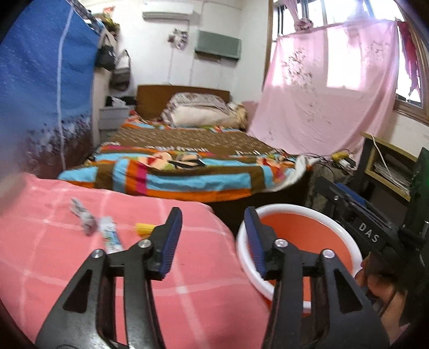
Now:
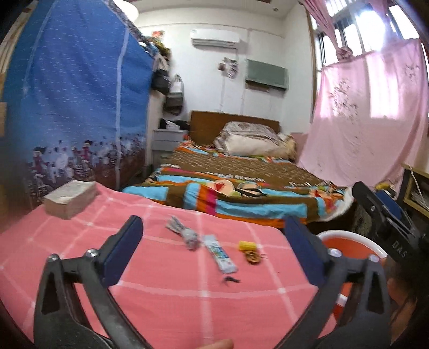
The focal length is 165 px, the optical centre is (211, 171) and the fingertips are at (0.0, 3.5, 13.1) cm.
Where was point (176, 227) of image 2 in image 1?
[77, 211]
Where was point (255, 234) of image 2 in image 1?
[164, 214]
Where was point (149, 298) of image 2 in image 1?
[35, 288]
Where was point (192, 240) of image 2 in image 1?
[86, 224]
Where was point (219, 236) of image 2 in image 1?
[119, 218]
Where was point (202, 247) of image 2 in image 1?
[98, 232]
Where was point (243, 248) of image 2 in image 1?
[141, 232]
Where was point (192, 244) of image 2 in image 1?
[87, 228]
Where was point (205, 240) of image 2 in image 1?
[101, 223]
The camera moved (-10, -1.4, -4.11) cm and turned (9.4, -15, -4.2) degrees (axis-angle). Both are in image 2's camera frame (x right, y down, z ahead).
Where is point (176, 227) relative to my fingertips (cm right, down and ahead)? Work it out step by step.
In image 1: (77, 211)
Lens distortion: too large to triangulate
Estimated depth ≈ 26.4 cm
Right of the camera ≈ -5.9 cm
Down from the camera ≈ 9.6 cm
From the fingertips = (right, down, depth) - fingertips = (-5.9, 9.6, 26.4) - (0.0, 3.5, 13.1) = (-5.9, 6.1, 13.3) cm
Between the fingers? no
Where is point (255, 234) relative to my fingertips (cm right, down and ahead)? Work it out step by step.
In image 1: (164, 214)
Lens distortion: too large to triangulate
Estimated depth ≈ 29.4 cm
Right of the camera ≈ 8.5 cm
Down from the camera ≈ 12.2 cm
From the fingertips = (right, down, depth) - fingertips = (8.5, 12.2, 29.4) - (0.0, 3.5, 13.1) = (8.5, 8.7, 16.3) cm
Between the fingers? no
